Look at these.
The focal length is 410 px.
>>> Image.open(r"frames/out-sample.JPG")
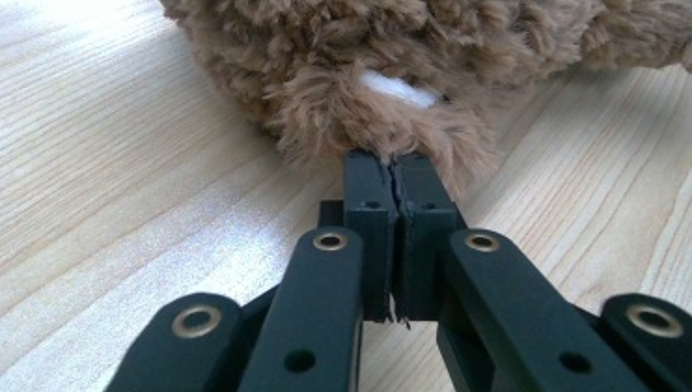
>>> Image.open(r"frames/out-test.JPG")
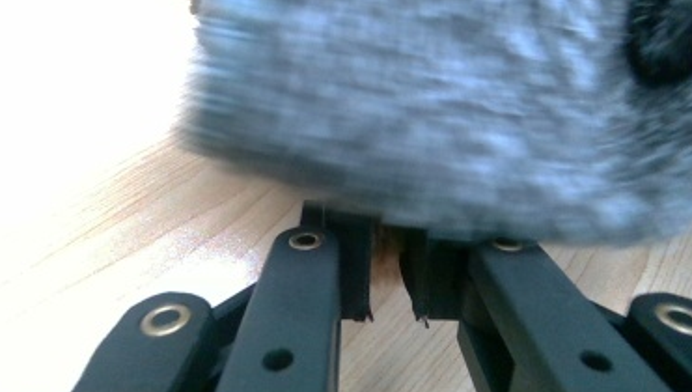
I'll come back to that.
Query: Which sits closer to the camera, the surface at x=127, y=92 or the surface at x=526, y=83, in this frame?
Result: The surface at x=526, y=83.
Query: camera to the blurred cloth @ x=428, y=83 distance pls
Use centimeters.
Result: 8.3 centimetres.
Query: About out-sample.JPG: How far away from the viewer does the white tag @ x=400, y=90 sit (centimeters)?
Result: 10.8 centimetres.
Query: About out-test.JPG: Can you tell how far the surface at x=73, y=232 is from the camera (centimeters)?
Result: 13.4 centimetres.
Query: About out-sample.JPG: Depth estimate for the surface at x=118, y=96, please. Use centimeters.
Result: 15.7 centimetres.
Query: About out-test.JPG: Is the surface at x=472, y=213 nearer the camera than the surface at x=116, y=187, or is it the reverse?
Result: The surface at x=472, y=213.
